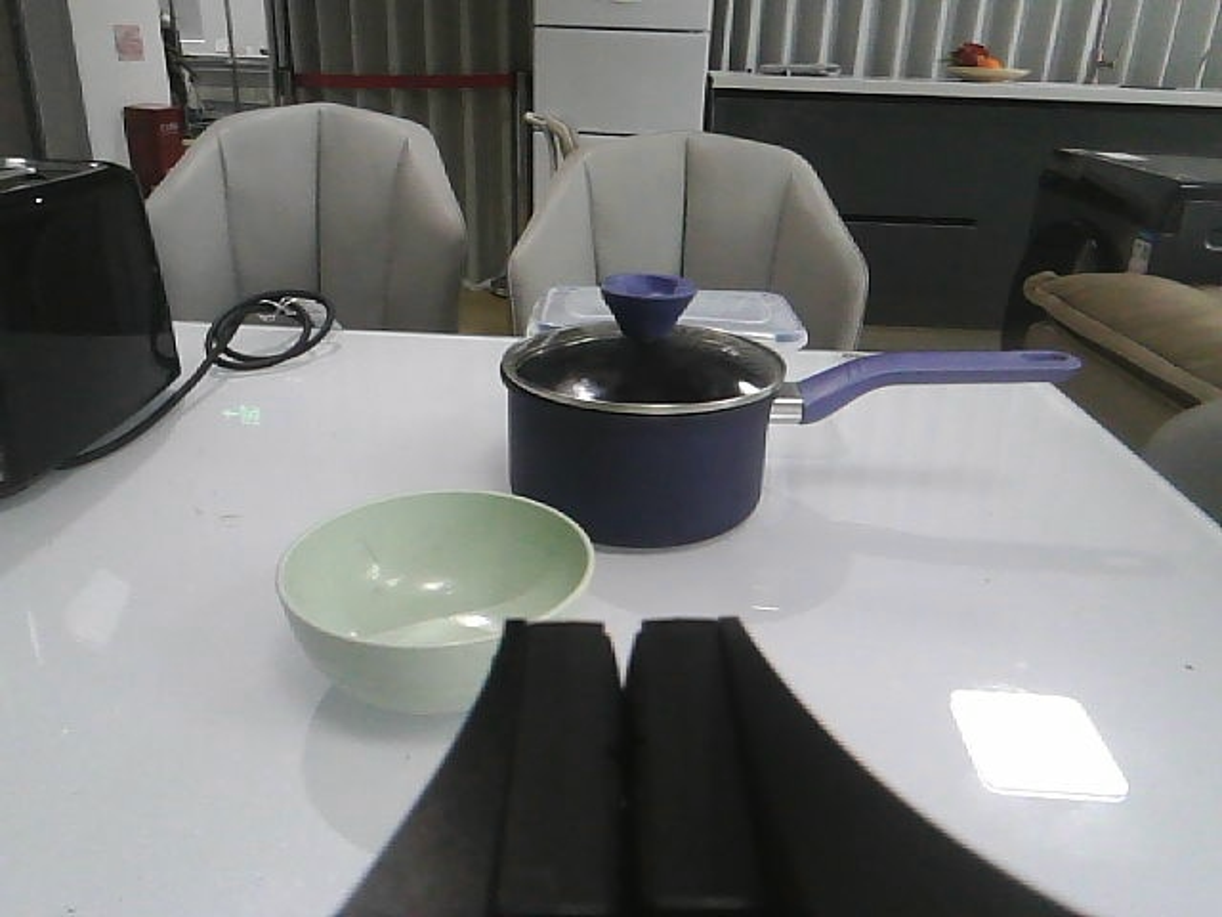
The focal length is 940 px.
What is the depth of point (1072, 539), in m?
0.581
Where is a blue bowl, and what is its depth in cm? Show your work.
Pixel: (646, 304)
Edges: (608, 307), (686, 307)
Apparent size = 686 - 608 = 78 px
True size ≈ 4.6 cm
Depth = focal length · true size / apparent size = 940 · 4.6 / 78 = 55.4 cm
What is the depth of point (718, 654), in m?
0.107
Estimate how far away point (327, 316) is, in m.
0.926
